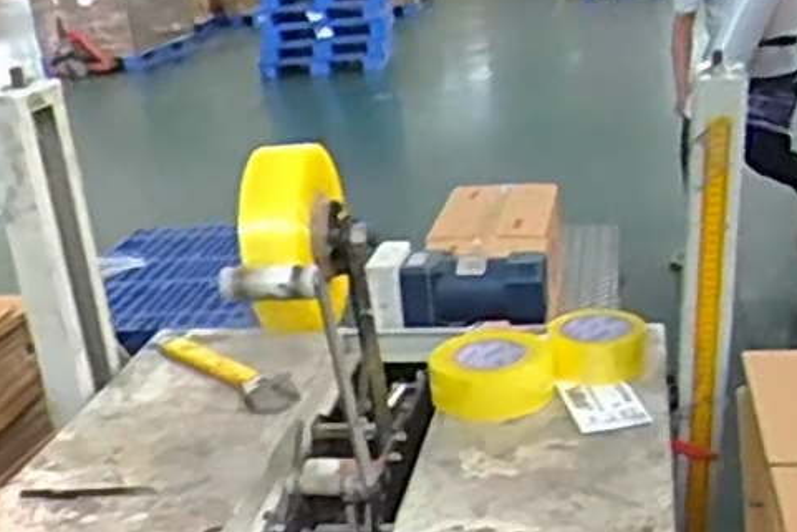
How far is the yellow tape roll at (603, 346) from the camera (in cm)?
125.4
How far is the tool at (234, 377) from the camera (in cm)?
132.3
